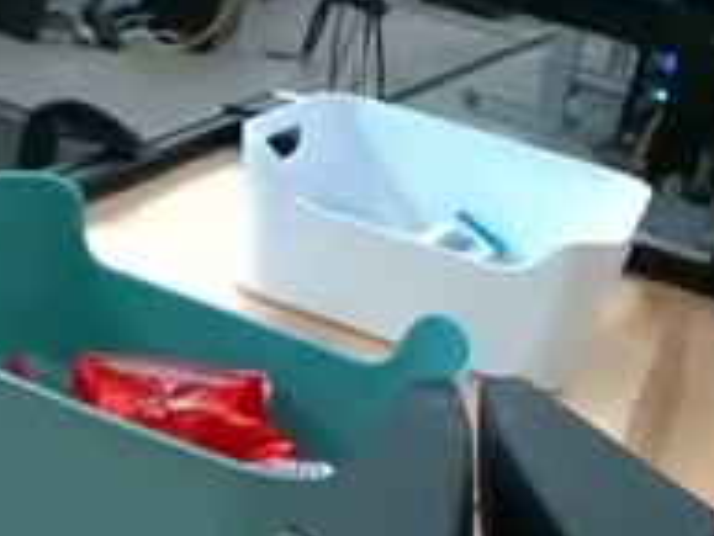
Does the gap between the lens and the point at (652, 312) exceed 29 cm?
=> Yes.
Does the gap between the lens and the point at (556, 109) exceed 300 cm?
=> Yes.
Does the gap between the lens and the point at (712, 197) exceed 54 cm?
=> Yes.
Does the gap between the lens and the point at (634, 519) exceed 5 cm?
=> Yes.
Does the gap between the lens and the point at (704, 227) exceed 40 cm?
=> Yes.
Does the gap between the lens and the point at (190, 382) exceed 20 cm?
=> Yes.
